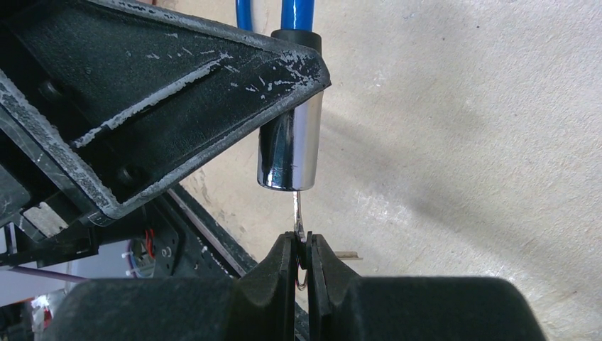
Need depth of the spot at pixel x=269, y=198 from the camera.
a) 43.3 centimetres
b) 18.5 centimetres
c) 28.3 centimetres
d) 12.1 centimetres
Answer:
c
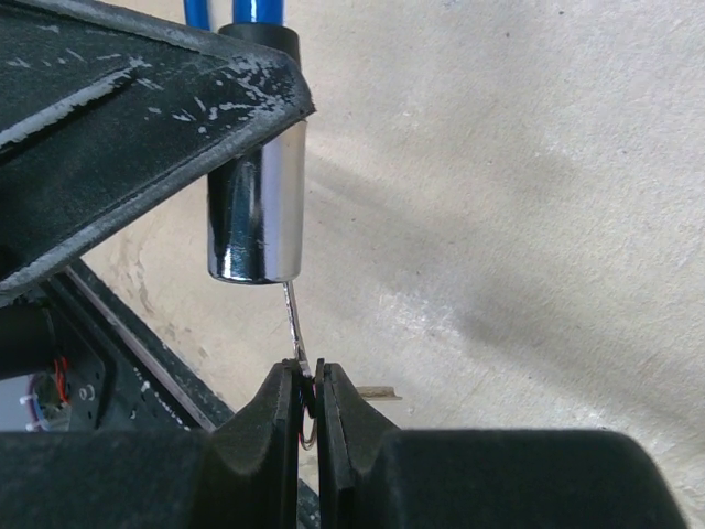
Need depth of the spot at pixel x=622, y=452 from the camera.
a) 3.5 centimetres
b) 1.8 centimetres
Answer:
a
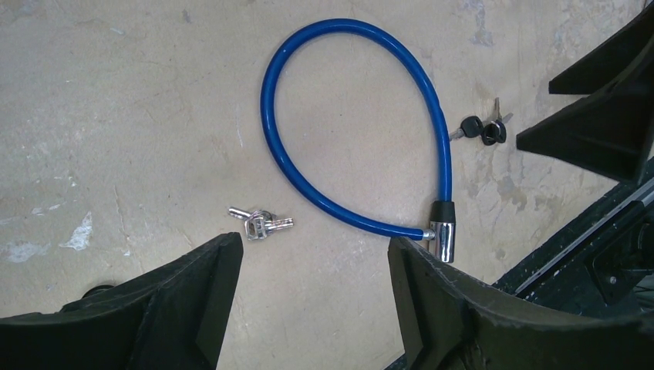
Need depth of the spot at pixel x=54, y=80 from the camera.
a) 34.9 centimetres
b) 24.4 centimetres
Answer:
b
